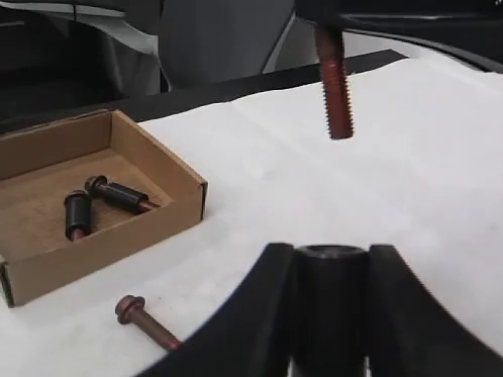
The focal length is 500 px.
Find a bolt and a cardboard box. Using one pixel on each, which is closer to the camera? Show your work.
Bolt: at (128, 309), depth ≈ 32.4 cm
Cardboard box: at (47, 162), depth ≈ 46.2 cm
Depths: 32.4 < 46.2
Closer: bolt
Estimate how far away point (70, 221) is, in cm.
38.4
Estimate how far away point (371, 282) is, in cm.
10.5
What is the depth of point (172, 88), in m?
1.28
